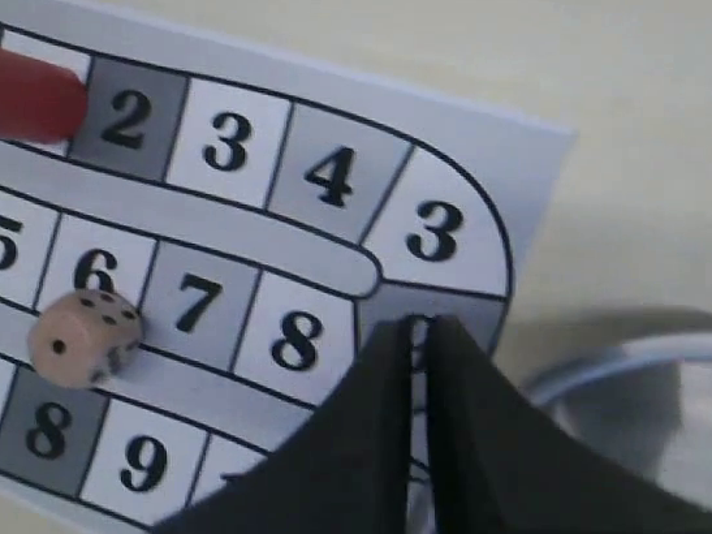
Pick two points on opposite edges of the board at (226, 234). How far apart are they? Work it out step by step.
Physical span: about 19.5 cm
Opposite edges: (148, 526), (276, 51)
Apparent span = sqrt((276 - 148)^2 + (526 - 51)^2) = 492 px
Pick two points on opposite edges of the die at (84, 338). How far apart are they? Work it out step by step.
Physical span: about 3.5 cm
Opposite edges: (65, 296), (104, 380)
Apparent span = sqrt((104 - 65)^2 + (380 - 296)^2) = 93 px
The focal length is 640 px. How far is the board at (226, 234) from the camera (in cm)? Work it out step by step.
Depth = focal length * physical span / apparent span = 640 * 19.5 / 492 = 25.4 cm
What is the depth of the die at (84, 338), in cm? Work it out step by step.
Depth = focal length * physical span / apparent span = 640 * 3.5 / 93 = 24.1 cm
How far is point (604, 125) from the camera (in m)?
0.220
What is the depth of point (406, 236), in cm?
23.6
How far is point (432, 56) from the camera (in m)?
0.233
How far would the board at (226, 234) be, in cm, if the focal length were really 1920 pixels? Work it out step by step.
Depth = focal length * physical span / apparent span = 1920 * 19.5 / 492 = 76.1 cm
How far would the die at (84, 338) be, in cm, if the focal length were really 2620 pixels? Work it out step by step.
Depth = focal length * physical span / apparent span = 2620 * 3.5 / 93 = 98.6 cm
